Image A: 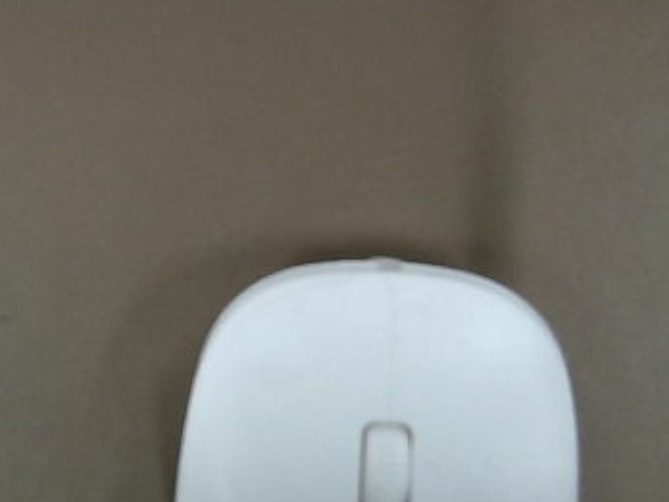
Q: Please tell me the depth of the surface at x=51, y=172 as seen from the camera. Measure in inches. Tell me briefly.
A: Maybe 5.1 inches.
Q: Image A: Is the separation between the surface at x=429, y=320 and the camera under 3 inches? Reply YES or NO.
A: NO.
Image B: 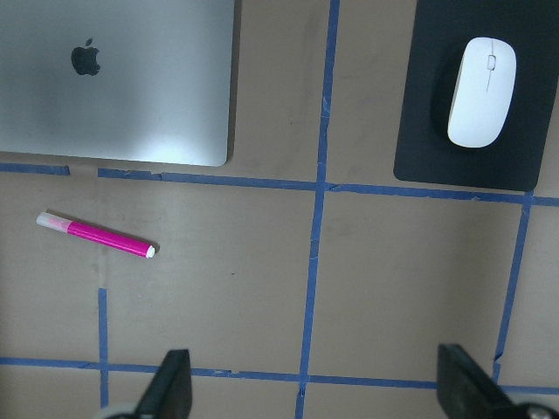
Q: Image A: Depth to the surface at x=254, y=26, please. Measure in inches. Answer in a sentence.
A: I'd estimate 5.0 inches.
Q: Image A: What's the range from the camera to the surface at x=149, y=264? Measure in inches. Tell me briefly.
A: Depth: 5.2 inches.
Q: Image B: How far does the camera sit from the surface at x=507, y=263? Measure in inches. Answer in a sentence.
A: It's roughly 18.8 inches from the lens.
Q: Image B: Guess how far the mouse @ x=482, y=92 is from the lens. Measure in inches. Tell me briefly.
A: About 16.4 inches.
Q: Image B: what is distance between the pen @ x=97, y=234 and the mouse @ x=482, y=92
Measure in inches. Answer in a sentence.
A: That's roughly 17.5 inches.
